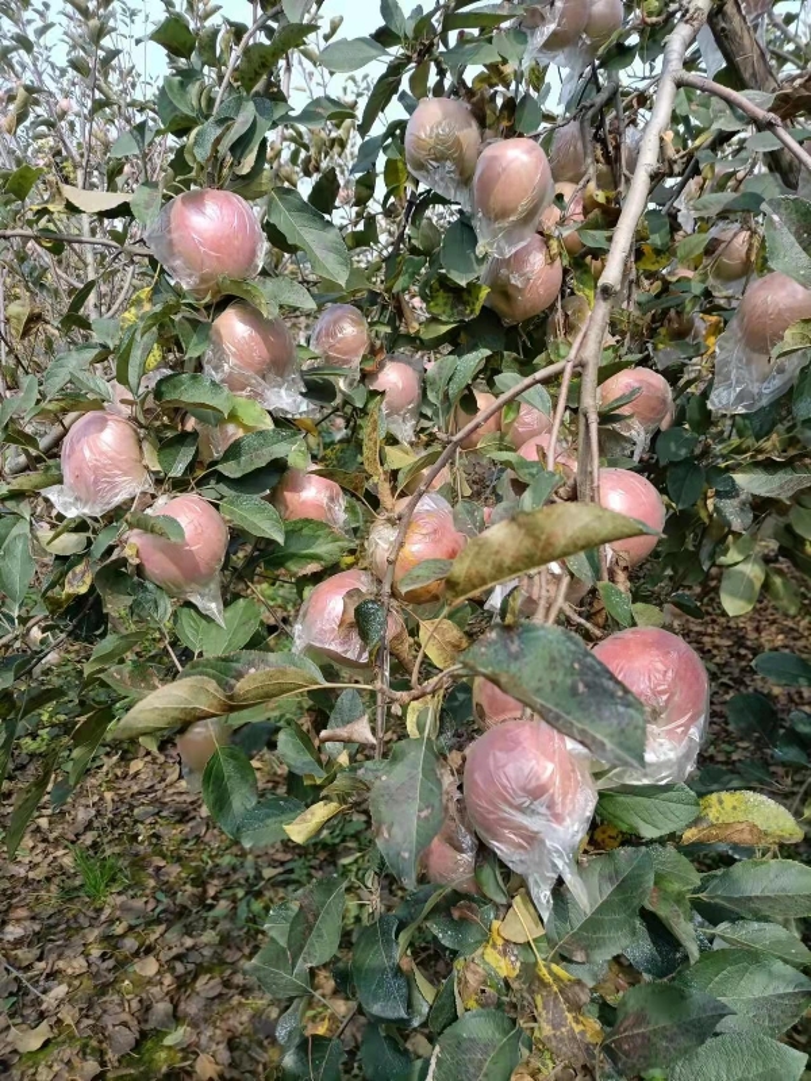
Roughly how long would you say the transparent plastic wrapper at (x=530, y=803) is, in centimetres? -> 11.0
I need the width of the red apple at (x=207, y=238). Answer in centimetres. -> 8.7
